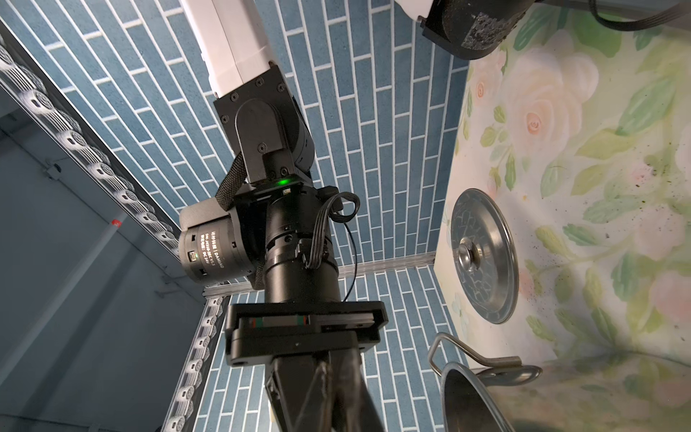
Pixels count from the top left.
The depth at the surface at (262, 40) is 19.6 cm.
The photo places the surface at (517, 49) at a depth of 32.9 cm.
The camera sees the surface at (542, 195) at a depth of 32.0 cm.
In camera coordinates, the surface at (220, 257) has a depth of 19.4 cm.
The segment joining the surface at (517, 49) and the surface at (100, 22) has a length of 67.6 cm.
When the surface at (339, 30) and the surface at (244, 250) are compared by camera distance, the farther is the surface at (339, 30).
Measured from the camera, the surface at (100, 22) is 42.4 cm away.
